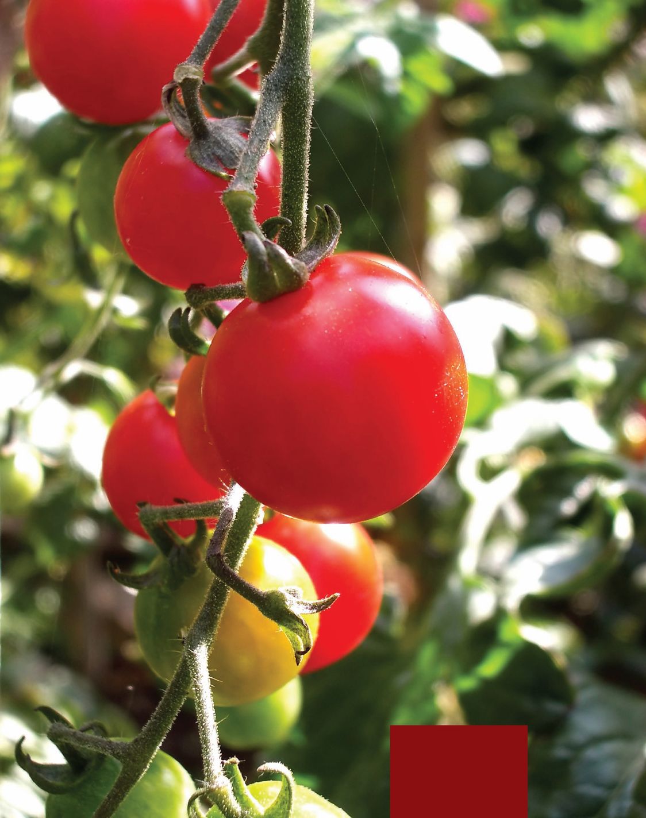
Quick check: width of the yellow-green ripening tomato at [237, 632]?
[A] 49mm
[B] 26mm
B
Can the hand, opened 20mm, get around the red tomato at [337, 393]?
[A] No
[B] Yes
A
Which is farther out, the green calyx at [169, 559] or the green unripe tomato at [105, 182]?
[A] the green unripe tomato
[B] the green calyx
A
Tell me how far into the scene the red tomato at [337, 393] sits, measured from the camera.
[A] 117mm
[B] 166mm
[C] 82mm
B
